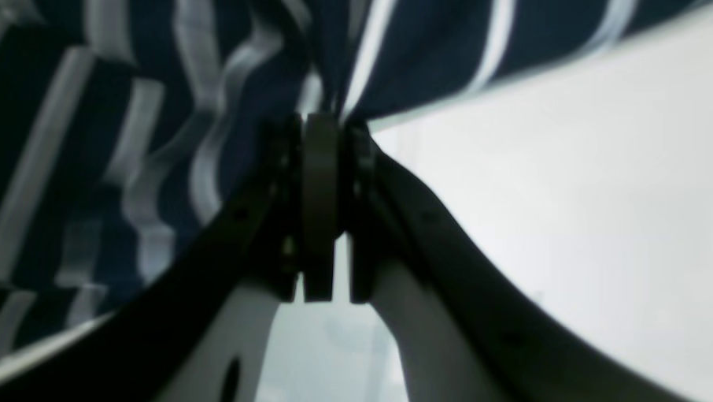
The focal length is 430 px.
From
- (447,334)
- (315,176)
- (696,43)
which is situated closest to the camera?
(447,334)

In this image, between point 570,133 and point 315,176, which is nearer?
point 315,176

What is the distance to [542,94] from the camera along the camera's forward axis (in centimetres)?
16.0

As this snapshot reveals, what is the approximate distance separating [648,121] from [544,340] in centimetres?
14.3

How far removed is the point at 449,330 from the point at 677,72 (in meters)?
0.153

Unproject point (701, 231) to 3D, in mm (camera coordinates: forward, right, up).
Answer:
(179, 137, -12)

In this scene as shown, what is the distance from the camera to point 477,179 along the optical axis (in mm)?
168

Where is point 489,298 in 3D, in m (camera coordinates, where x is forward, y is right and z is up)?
(0.064, 0.019, -0.014)

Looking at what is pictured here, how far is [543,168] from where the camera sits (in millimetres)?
168

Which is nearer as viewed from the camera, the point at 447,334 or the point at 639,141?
the point at 447,334

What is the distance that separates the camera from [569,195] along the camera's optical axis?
0.172 m

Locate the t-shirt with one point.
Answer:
[64, 94]

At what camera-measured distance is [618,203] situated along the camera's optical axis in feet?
0.570

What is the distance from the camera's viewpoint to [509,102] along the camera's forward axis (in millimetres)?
160

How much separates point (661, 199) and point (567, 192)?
3.7cm

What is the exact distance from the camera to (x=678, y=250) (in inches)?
7.15

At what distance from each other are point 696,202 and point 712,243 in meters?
0.020

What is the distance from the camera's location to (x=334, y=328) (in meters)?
0.186
